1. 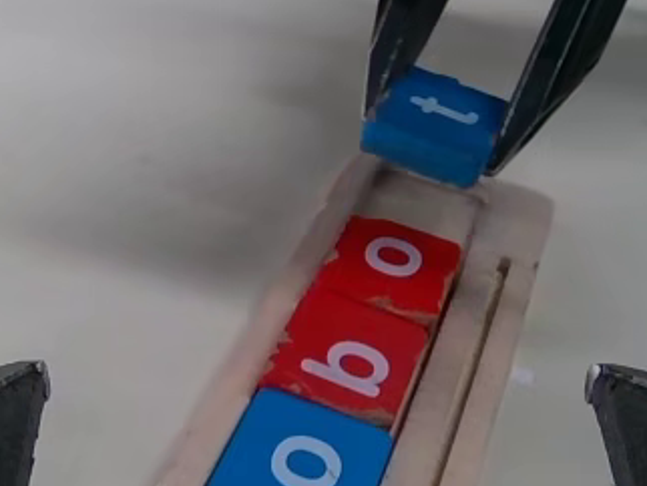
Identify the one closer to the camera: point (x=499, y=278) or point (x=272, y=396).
Point (x=272, y=396)

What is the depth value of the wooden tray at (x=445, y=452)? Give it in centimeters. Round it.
17 centimetres

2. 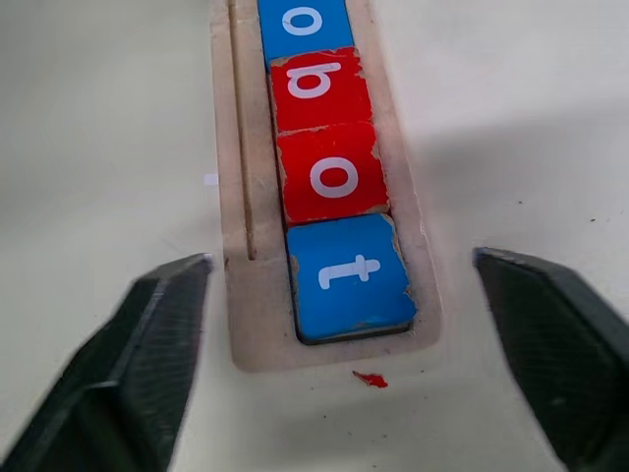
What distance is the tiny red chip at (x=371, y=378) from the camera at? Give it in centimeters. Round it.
10 centimetres

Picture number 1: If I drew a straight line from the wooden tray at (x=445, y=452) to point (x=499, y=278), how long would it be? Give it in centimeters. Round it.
6 centimetres

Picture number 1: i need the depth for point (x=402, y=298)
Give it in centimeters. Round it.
19 centimetres

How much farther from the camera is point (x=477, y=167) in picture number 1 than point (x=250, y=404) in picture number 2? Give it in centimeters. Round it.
9 centimetres

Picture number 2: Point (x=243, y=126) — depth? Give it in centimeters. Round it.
13 centimetres

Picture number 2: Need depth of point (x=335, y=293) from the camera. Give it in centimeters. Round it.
10 centimetres

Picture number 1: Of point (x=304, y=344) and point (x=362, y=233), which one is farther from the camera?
Point (x=362, y=233)

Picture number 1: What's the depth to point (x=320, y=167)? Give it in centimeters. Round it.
24 centimetres

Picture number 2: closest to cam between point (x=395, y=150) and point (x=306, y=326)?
Point (x=306, y=326)

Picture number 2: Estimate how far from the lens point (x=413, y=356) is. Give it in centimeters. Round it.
11 centimetres

